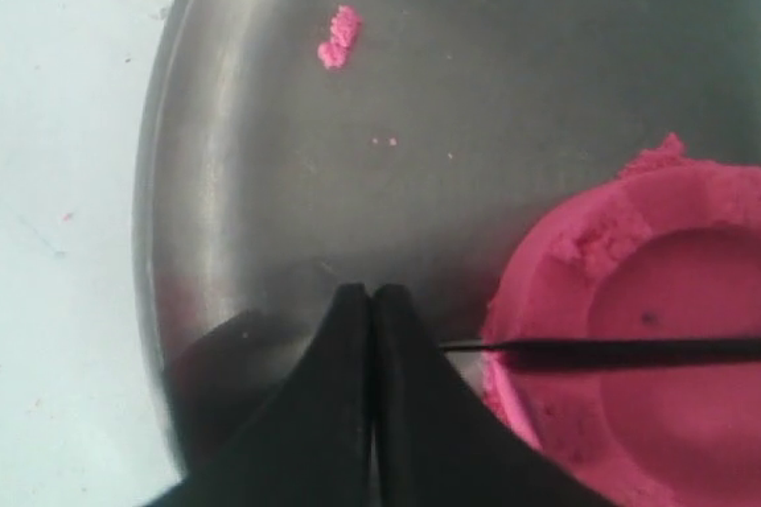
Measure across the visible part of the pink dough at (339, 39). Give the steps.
Physical size: about 1.6 cm
Edges: (326, 67), (354, 9)
Apparent size = sqrt((354 - 326)^2 + (67 - 9)^2) = 64 px
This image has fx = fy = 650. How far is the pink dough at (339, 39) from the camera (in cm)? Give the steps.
Distance = focal length * physical size / apparent size = 650 * 1.6 / 64 = 16.2 cm
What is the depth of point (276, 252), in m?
0.142
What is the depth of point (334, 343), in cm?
9.3
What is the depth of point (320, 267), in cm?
14.1
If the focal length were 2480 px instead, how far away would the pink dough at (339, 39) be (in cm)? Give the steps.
Distance = focal length * physical size / apparent size = 2480 * 1.6 / 64 = 62.0 cm
